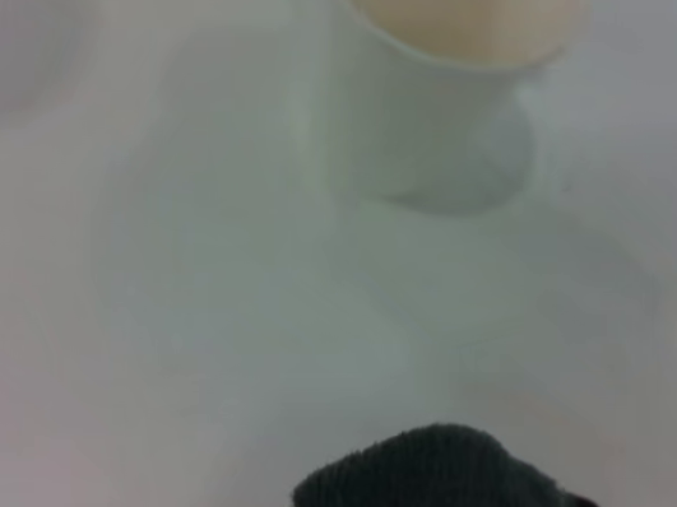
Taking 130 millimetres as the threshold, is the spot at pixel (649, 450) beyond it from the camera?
yes
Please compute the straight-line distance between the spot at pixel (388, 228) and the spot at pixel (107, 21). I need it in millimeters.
121
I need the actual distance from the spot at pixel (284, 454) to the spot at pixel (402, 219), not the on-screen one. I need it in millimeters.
90
